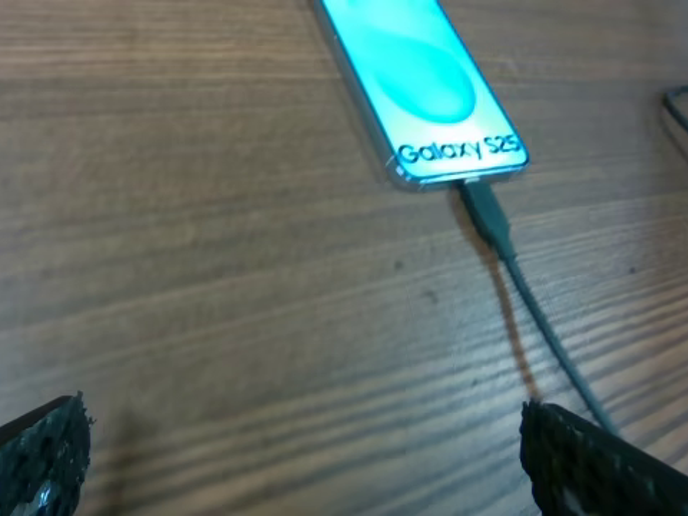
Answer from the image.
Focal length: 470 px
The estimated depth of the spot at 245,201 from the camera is 15.5 cm.
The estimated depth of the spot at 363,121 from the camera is 19.4 cm.
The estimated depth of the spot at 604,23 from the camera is 32.6 cm.
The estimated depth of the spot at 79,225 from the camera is 13.0 cm.
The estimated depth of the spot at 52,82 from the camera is 14.8 cm.
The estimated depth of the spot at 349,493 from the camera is 12.6 cm.
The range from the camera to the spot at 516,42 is 27.2 cm.
